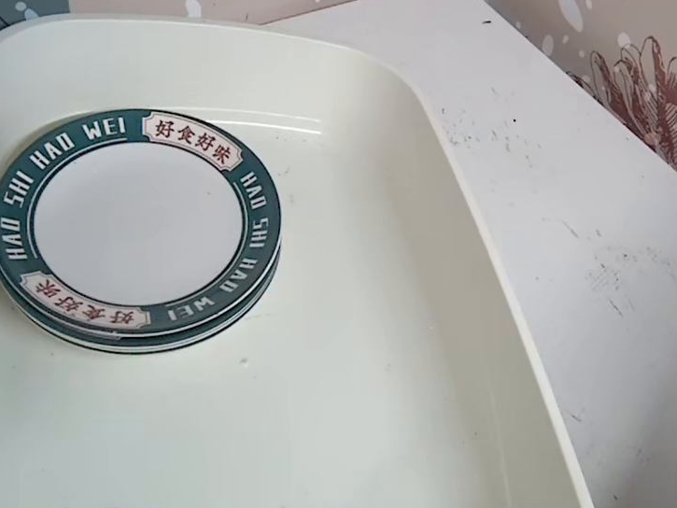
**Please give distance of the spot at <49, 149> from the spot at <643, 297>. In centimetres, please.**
52.1 cm

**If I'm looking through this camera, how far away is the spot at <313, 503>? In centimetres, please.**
41.3 cm

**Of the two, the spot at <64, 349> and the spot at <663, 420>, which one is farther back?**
the spot at <663, 420>

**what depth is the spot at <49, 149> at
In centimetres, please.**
47.6 cm

